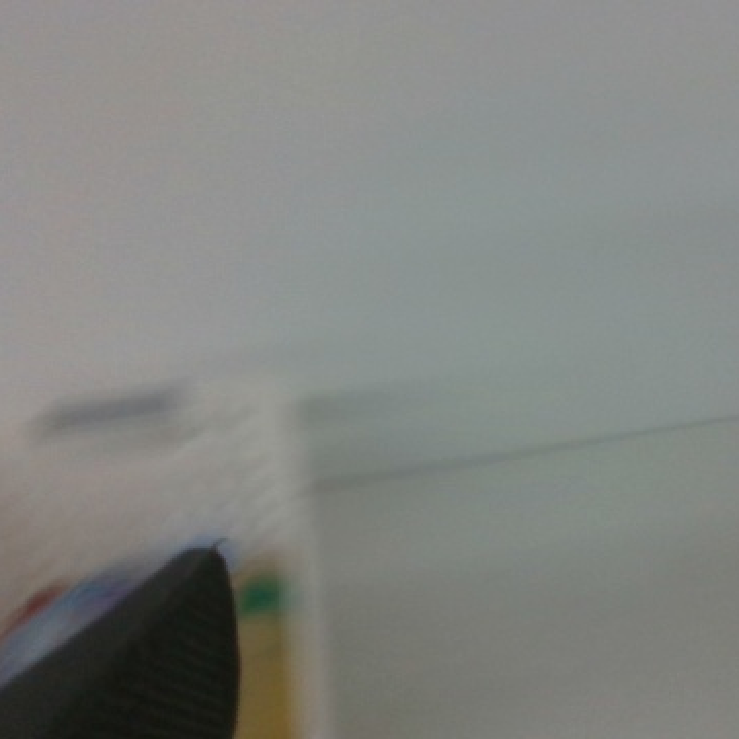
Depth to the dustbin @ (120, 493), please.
20.0 in

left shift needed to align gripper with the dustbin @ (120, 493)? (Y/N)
Y

